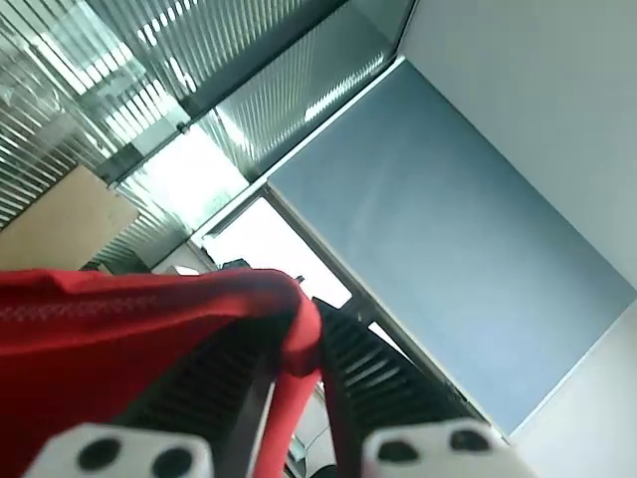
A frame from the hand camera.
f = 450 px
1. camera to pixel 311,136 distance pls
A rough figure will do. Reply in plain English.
I'd say 213 centimetres.
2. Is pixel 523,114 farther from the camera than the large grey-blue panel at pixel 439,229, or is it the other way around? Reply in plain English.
The large grey-blue panel at pixel 439,229, by depth.
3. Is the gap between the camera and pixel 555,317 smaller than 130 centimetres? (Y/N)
N
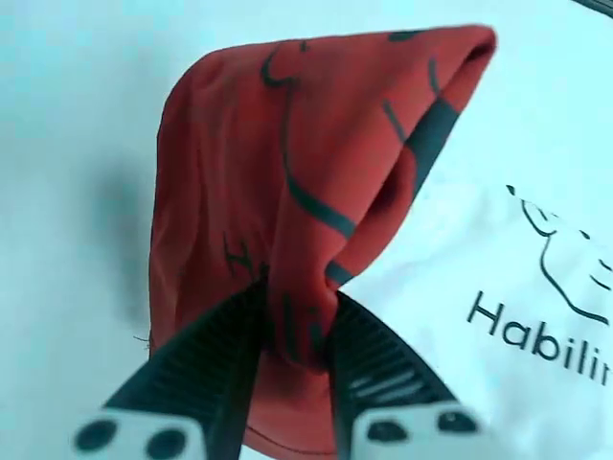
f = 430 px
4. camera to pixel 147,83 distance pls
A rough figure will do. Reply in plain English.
I'd say 27 centimetres.
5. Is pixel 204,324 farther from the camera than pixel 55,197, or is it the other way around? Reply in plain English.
Pixel 55,197, by depth.
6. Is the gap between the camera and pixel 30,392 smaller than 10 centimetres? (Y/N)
N
